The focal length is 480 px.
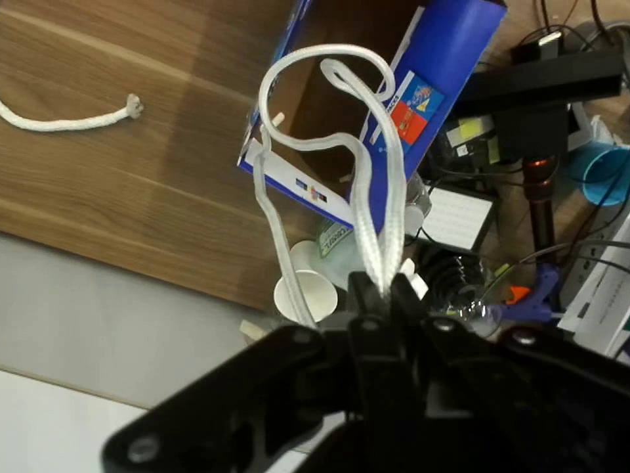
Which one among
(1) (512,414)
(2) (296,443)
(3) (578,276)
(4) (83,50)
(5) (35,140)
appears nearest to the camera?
(1) (512,414)

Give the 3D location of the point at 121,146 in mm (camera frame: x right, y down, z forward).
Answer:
(-277, -129, 676)

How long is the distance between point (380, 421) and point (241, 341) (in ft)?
2.260

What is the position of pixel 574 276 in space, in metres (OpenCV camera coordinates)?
(0.388, 0.061, 0.742)

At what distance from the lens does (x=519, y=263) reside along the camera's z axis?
736mm

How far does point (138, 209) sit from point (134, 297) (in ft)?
0.459

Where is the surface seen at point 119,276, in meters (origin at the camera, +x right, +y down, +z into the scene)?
(-0.318, 0.066, 0.768)

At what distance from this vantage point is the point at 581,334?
76.4cm

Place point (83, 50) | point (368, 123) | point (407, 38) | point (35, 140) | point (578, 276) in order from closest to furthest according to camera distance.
point (407, 38) → point (368, 123) → point (83, 50) → point (35, 140) → point (578, 276)

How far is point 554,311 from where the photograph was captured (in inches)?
29.92

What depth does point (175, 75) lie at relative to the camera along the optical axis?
0.636 metres

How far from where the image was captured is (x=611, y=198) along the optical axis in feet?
2.168

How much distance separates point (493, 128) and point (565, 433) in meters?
0.642

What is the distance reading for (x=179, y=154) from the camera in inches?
26.92

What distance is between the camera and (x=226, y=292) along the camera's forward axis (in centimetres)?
79.2

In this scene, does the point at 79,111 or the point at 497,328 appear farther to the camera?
the point at 497,328

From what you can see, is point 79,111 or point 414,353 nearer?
point 414,353

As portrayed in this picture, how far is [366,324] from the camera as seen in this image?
12.8cm

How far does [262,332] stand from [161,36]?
1.501ft

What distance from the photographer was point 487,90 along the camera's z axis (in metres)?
0.605

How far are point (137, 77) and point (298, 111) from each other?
0.725 feet

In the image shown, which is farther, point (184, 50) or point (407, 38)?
point (184, 50)

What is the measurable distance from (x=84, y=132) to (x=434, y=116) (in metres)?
0.483
